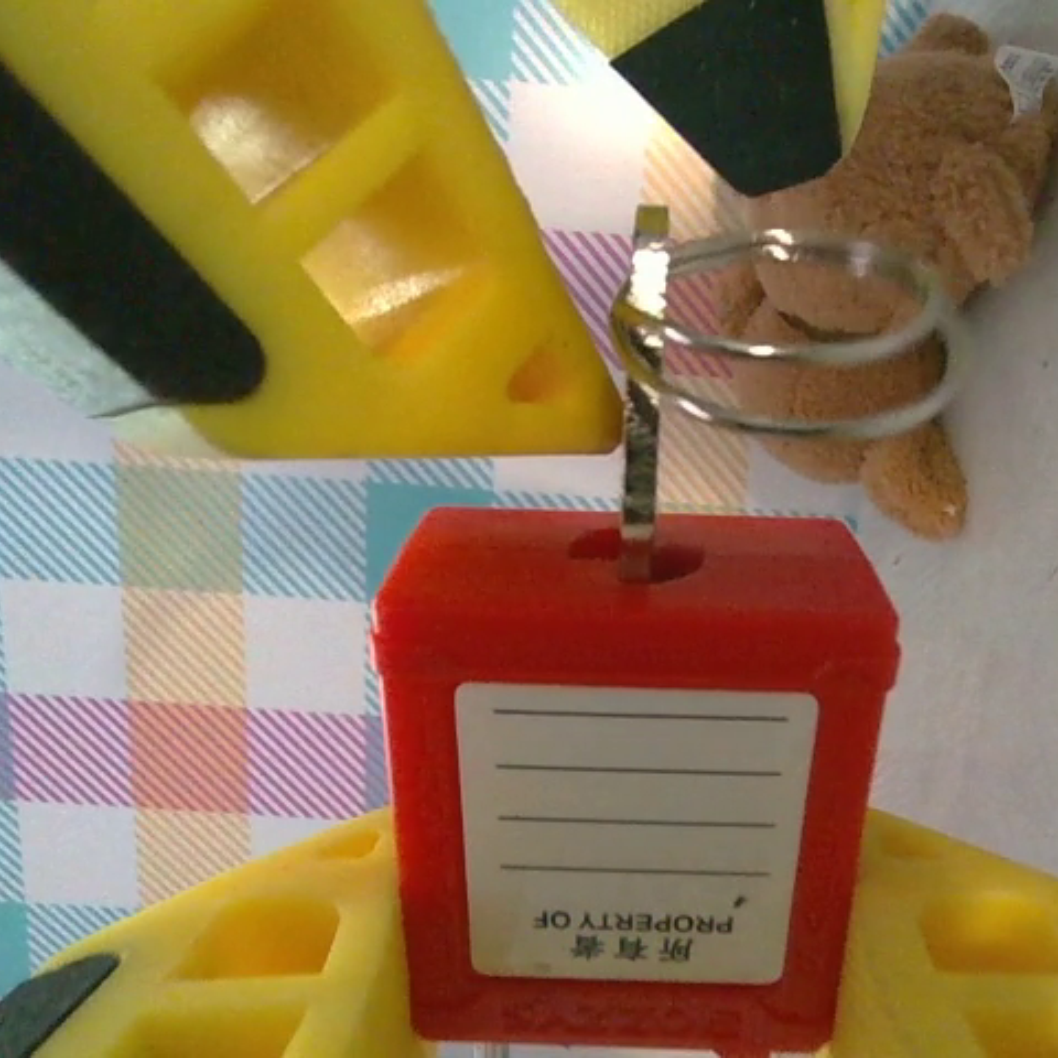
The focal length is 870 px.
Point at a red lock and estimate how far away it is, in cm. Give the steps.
Location: (633, 765)
Edge pixels: (393, 774), (867, 789)
Apparent size = sqrt((867 - 393)^2 + (789 - 774)^2) = 474 px
Physical size: about 3.6 cm
Depth = focal length * physical size / apparent size = 870 * 3.6 / 474 = 6.6 cm
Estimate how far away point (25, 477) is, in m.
0.60
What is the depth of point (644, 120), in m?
0.55
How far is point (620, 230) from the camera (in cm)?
56.3
